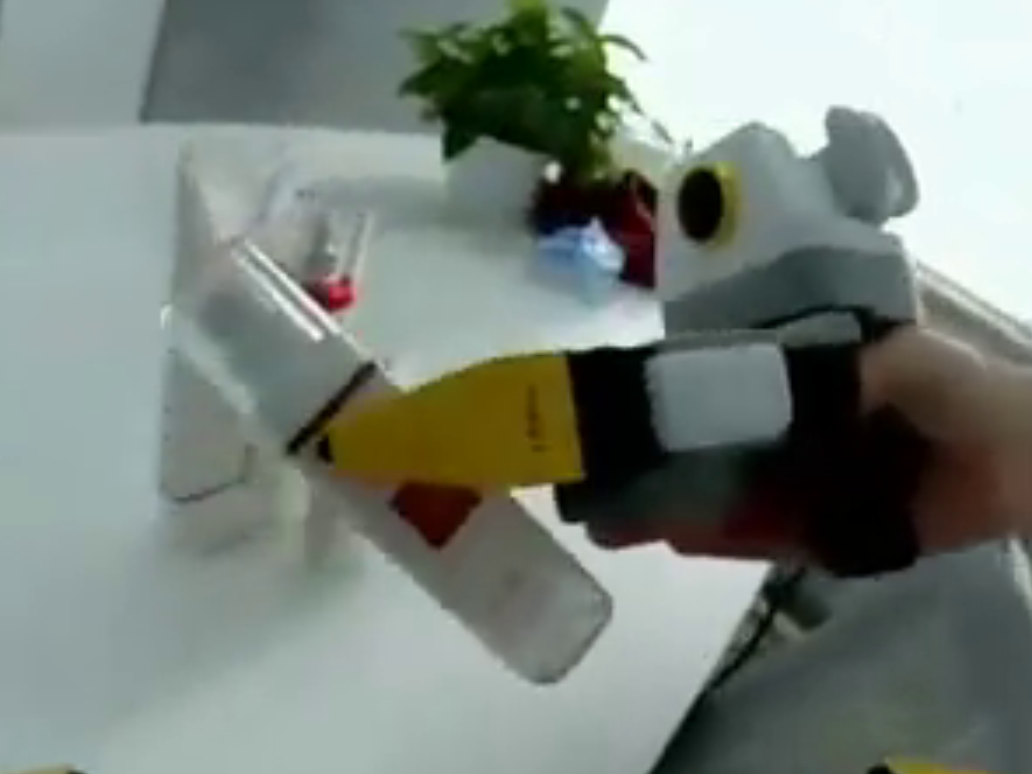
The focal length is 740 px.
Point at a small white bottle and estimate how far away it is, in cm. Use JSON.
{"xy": [250, 327], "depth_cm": 14.9}
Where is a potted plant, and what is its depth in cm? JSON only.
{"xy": [519, 92], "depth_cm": 91.4}
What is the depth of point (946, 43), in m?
1.589
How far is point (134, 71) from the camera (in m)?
2.443
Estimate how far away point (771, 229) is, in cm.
18.4
